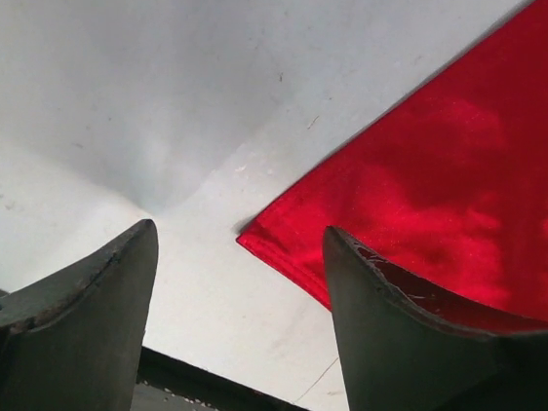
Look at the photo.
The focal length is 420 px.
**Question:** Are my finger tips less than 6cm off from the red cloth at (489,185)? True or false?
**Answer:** false

